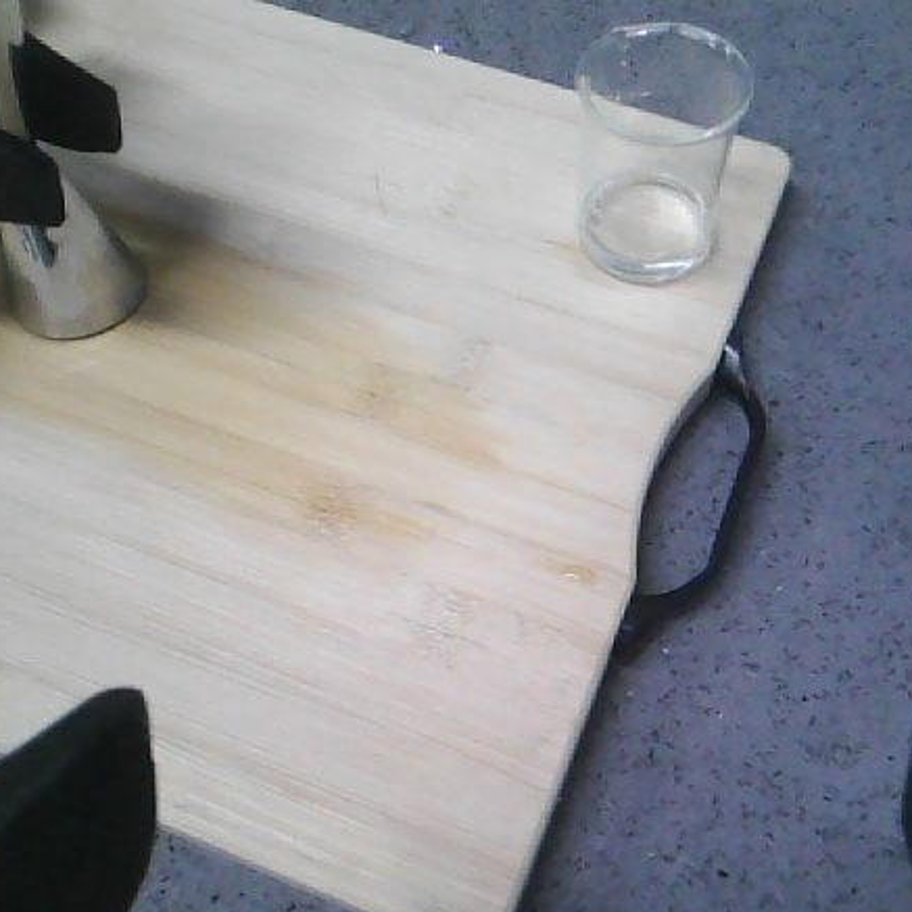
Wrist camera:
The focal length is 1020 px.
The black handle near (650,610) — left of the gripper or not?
Nope.
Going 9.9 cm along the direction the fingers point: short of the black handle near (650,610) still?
Yep.
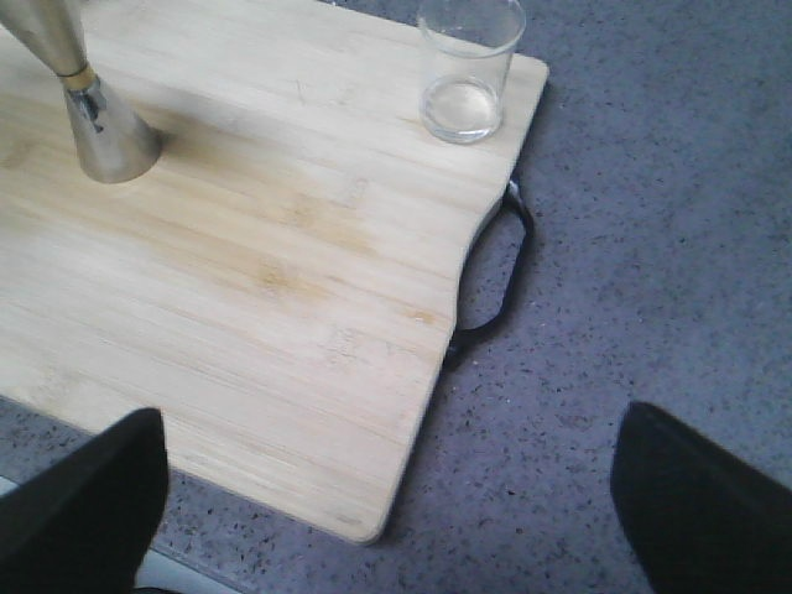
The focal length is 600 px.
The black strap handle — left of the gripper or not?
Nope.
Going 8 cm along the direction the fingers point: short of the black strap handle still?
Yep.
